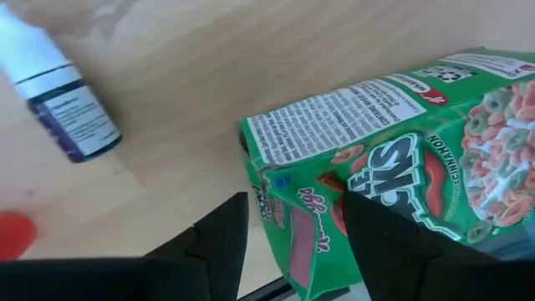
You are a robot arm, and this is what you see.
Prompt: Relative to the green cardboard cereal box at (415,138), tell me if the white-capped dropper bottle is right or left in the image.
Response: left

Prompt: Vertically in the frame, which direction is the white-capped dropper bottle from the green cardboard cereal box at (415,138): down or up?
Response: up

